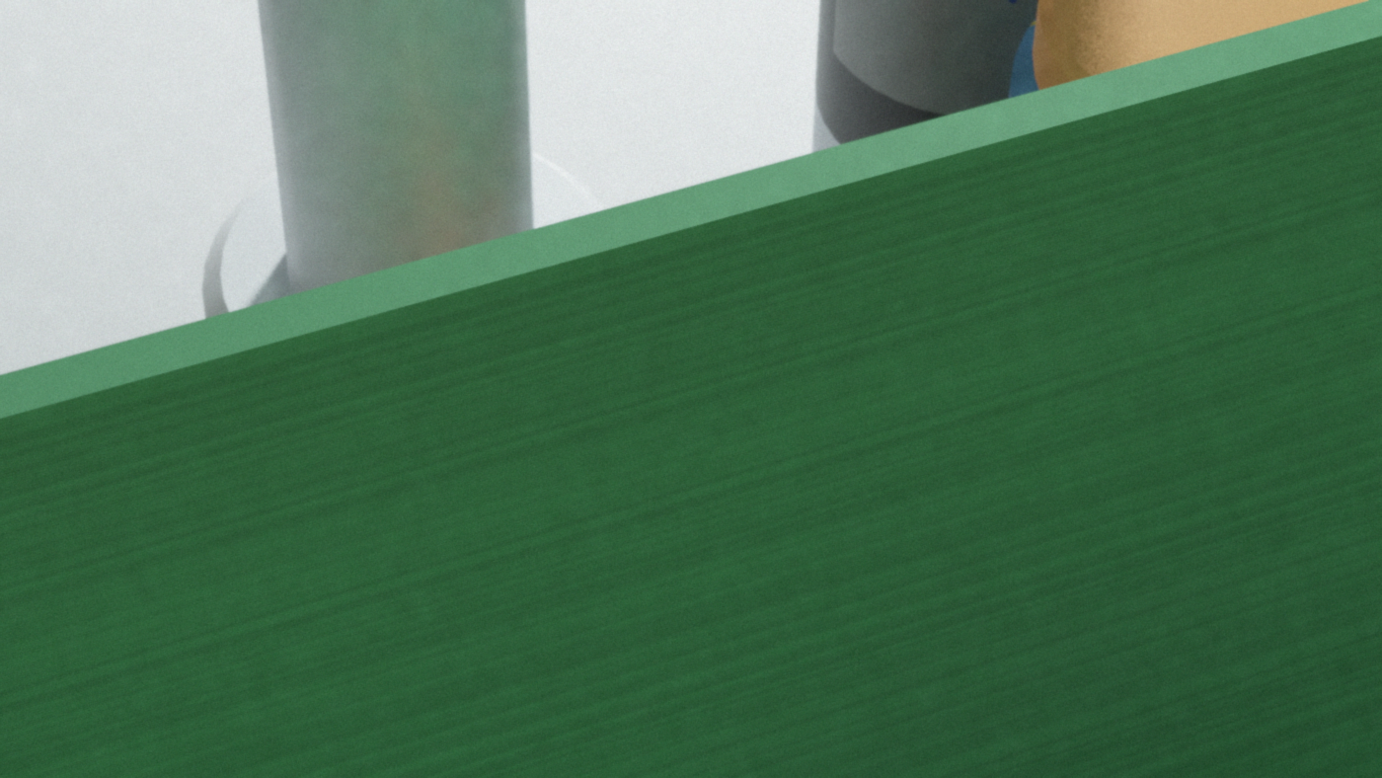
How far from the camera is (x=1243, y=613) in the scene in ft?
1.580

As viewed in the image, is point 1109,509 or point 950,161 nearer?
point 950,161

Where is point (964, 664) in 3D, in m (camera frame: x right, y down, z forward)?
(0.039, 0.039, 0.463)

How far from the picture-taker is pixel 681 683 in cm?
43.9

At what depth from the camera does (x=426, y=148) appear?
0.575m

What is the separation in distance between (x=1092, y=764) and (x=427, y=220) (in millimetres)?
166

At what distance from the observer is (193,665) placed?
0.397m

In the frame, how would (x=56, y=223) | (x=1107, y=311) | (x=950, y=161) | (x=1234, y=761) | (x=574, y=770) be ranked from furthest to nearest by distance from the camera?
(x=56, y=223)
(x=1234, y=761)
(x=574, y=770)
(x=1107, y=311)
(x=950, y=161)

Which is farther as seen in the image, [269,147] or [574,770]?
[269,147]

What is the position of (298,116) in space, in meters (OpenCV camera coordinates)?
(-0.069, -0.048, 0.576)

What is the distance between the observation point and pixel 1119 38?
519 millimetres

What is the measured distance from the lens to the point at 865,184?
38.1 cm

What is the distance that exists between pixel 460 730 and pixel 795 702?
0.169 feet

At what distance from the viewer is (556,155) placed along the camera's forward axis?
2.290 ft

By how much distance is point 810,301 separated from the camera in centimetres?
39.2

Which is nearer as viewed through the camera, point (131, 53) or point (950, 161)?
point (950, 161)

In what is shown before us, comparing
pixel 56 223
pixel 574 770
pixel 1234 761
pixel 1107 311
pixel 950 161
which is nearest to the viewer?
pixel 950 161

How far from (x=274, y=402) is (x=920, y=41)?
0.264 m

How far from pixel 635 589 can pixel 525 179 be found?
19.4cm

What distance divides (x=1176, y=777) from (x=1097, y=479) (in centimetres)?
8.5

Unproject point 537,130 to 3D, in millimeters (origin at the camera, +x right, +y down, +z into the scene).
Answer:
(-33, -56, 703)

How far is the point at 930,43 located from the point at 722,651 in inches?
7.91

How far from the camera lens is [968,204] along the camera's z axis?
0.391m
